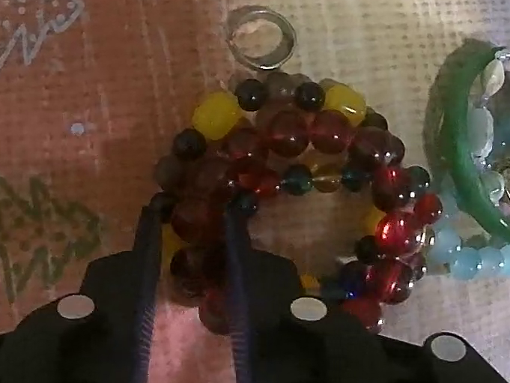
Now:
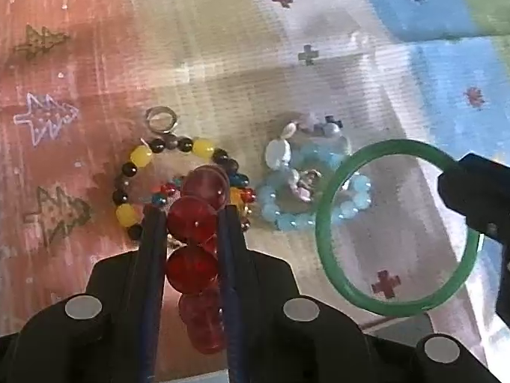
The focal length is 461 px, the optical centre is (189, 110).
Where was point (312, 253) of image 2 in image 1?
[488, 315]
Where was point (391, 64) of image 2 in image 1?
out of view
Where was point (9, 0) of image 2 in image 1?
out of view
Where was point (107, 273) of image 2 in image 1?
on the gripper
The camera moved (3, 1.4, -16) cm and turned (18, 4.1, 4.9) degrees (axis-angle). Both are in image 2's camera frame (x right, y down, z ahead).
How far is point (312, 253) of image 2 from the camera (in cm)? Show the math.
Same point in image 1: (488, 315)
Lens distortion: too large to triangulate
Depth by eye ~ 26.8 cm
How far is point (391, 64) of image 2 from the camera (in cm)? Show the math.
Same point in image 1: out of view, so can't triangulate
Depth by eye ~ 33.3 cm
